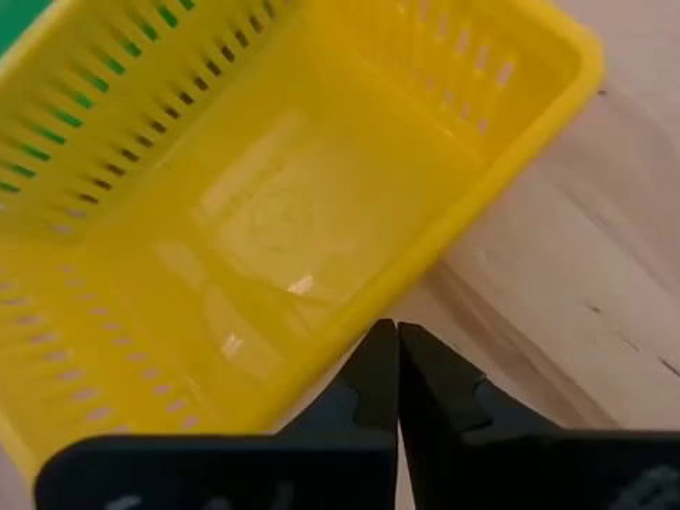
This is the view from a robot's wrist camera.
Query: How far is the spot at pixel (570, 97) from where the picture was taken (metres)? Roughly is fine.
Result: Roughly 0.09 metres
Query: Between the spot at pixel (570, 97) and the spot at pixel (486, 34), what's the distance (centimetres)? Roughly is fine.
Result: Roughly 3 centimetres
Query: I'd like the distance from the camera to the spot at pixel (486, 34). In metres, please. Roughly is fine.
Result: Roughly 0.11 metres
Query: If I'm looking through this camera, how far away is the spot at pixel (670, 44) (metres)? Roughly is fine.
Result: Roughly 0.15 metres
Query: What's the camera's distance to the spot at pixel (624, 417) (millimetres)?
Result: Roughly 137 millimetres
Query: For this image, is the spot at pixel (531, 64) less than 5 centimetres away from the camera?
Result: Nope
